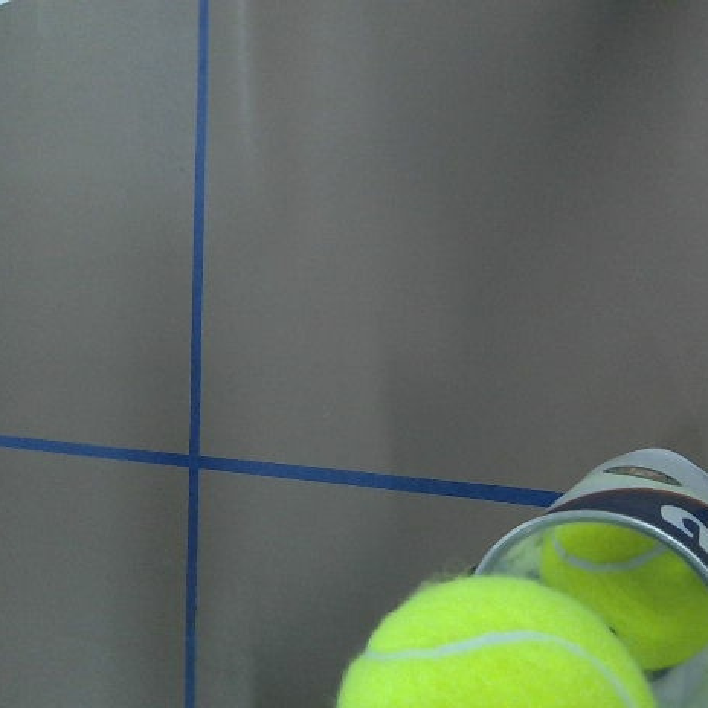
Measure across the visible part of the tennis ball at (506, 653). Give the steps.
Physical size ≈ 5.5 cm
Endpoints: (362, 653), (627, 653)
Size in pixels = 627 - 362 = 265 px
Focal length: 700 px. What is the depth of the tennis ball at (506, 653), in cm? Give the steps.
Distance = focal length × physical size / size in pixels = 700 × 5.5 / 265 = 14.5 cm
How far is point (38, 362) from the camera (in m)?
0.61
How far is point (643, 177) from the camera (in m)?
0.40
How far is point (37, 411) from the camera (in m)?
0.61
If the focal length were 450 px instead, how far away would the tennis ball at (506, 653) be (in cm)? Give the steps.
Distance = focal length × physical size / size in pixels = 450 × 5.5 / 265 = 9.3 cm
